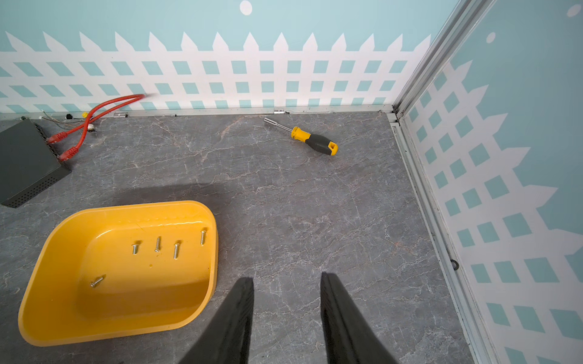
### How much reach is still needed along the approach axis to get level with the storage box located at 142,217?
0.227 metres

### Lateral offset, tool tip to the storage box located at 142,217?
left 0.260 metres

